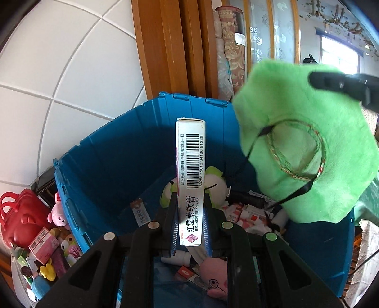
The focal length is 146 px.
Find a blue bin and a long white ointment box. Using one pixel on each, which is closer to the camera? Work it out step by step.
Blue bin: at (99, 161), depth ~ 34.8 cm
Long white ointment box: at (190, 166), depth ~ 9.1 cm
Comparison: 9.1 < 34.8
Answer: long white ointment box
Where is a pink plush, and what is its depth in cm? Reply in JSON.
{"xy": [215, 282], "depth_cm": 20.4}
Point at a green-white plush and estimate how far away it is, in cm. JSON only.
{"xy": [213, 187], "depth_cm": 32.2}
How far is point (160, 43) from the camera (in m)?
0.485
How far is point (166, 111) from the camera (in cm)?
45.2
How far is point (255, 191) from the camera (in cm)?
39.8
